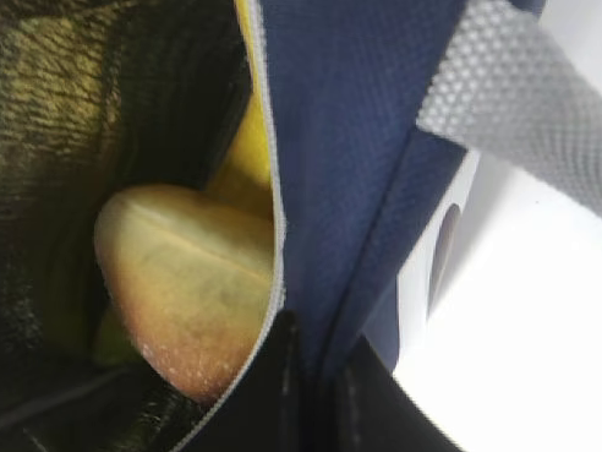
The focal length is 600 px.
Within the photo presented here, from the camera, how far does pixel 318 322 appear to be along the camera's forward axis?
0.111 m

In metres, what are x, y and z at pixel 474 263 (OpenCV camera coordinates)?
(0.088, 0.019, 0.304)

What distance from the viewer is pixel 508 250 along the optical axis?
0.299m

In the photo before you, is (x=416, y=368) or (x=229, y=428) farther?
(x=416, y=368)

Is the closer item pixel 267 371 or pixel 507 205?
pixel 267 371

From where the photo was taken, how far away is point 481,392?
304mm

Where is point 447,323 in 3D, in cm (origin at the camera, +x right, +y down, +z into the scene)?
(7.6, 5.1, 30.9)

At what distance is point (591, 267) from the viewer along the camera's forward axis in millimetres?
287

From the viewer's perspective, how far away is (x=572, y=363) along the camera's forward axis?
0.290 meters

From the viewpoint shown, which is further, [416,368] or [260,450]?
[416,368]

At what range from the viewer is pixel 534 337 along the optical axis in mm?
296

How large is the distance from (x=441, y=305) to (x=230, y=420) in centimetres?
24.3

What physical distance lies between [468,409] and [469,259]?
7.7 cm

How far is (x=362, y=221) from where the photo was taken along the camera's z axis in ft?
0.336

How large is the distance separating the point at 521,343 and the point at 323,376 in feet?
0.740

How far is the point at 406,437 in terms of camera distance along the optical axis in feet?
0.247

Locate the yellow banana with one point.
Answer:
(246,140)

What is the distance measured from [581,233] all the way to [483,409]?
101 millimetres

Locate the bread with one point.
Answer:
[189,282]
